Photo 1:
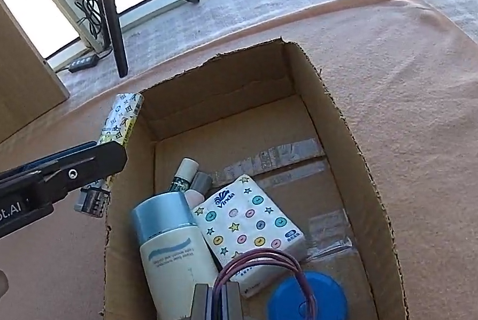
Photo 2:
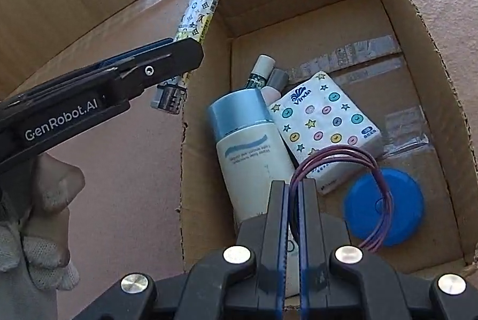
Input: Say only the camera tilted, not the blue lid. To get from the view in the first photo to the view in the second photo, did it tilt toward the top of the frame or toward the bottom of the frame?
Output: toward the bottom of the frame
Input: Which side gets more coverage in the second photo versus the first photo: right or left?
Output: left
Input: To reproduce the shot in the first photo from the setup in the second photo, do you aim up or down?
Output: up
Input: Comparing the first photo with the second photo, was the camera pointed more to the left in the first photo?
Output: no
